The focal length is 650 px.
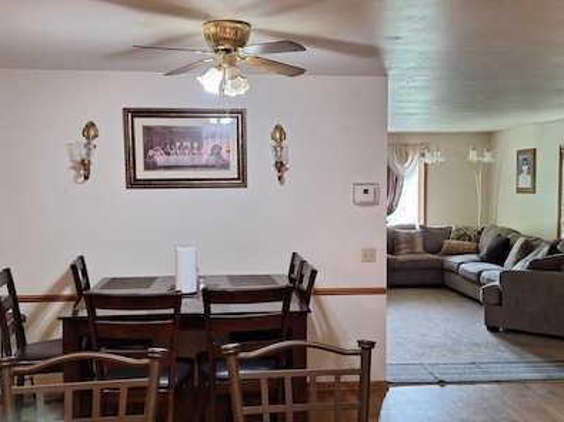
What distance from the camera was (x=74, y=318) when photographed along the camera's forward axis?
321 cm

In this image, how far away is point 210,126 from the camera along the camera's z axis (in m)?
4.32

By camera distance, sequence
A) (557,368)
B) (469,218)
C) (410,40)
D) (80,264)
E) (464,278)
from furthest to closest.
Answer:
(469,218), (464,278), (557,368), (80,264), (410,40)

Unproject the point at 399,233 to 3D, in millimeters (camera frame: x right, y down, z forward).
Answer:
(1658, 313, 9122)

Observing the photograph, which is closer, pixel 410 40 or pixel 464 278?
pixel 410 40

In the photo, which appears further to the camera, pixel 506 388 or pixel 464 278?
pixel 464 278

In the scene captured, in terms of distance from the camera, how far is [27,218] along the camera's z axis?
4.25 m

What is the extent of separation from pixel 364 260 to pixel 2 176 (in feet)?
8.06

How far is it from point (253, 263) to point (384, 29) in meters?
2.01

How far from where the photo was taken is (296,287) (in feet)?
12.8

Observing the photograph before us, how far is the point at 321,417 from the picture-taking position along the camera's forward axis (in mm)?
3975

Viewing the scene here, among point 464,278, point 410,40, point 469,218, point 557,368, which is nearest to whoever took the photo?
point 410,40

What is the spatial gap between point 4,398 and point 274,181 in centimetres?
273

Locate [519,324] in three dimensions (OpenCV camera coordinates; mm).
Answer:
(2283, 1093, 6189)

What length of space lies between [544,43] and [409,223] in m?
6.90

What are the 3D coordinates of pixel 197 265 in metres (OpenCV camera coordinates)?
(-0.56, 0.37, 4.34)

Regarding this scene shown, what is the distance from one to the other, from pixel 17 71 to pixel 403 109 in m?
3.66

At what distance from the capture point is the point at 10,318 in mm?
3783

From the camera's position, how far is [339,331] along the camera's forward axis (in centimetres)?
447

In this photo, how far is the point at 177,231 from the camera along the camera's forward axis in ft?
14.3

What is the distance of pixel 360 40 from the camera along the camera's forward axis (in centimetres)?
318

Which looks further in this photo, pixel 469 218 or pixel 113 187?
pixel 469 218

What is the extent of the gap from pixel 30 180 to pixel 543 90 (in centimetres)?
392
